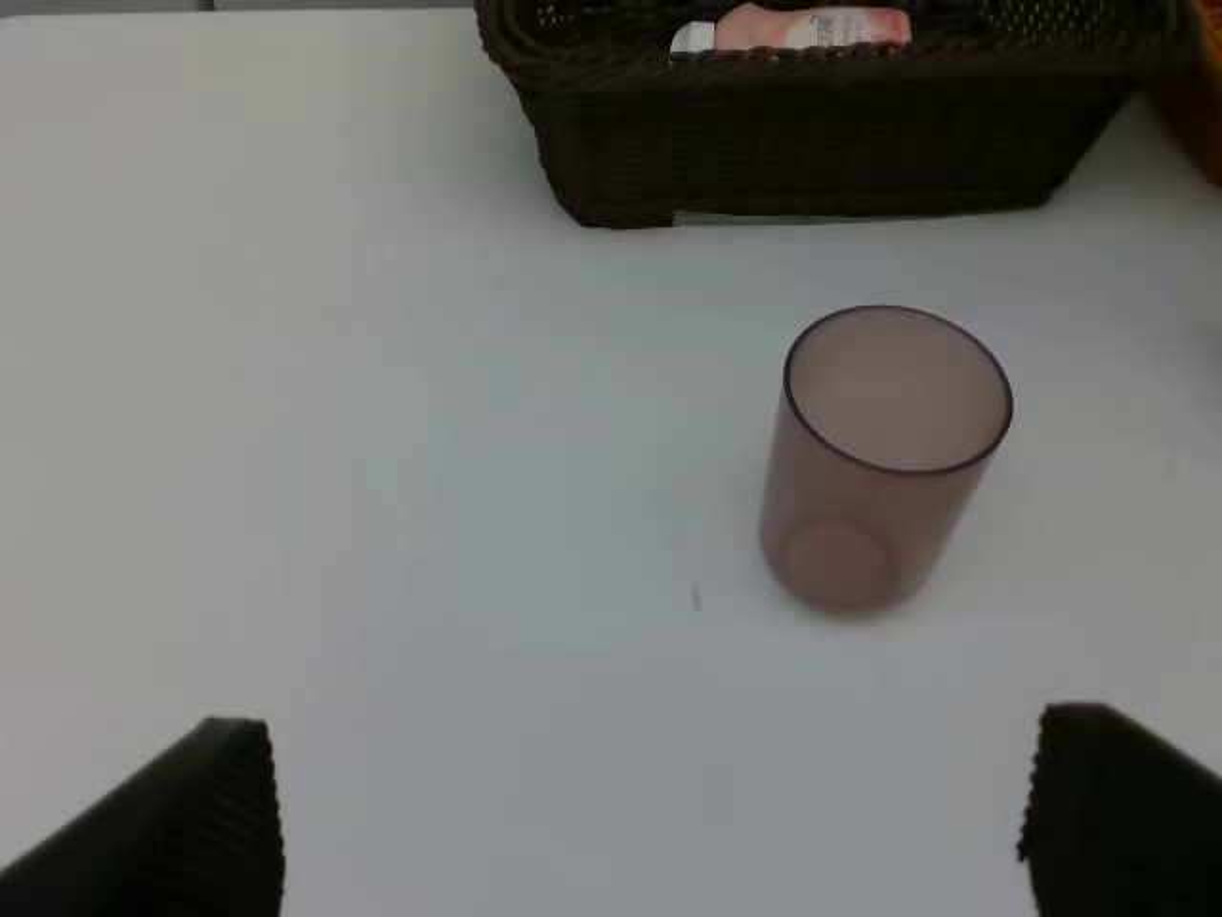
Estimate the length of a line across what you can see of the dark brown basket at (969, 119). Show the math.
True span ~ 24.7 cm
Edges: (526, 113), (1112, 113)
Span in pixels = 1112 - 526 = 586 px
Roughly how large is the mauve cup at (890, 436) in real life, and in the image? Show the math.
True span ~ 10.2 cm
Edges: (863, 607), (911, 309)
Span in pixels = sqrt((911 - 863)**2 + (607 - 309)**2) = 302 px
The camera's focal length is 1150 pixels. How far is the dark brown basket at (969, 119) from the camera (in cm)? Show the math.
Distance from the camera = focal length * true span / span in pixels = 1150 * 24.7 / 586 = 48.5 cm
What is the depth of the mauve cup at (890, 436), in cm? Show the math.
Distance from the camera = focal length * true span / span in pixels = 1150 * 10.2 / 302 = 38.8 cm
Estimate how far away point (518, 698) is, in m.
0.386
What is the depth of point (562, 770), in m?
0.371
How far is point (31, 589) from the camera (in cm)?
40.3
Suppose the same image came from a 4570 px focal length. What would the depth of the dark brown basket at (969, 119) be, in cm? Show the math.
Distance from the camera = focal length * true span / span in pixels = 4570 * 24.7 / 586 = 192.6 cm
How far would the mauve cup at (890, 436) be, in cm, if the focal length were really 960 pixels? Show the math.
Distance from the camera = focal length * true span / span in pixels = 960 * 10.2 / 302 = 32.4 cm
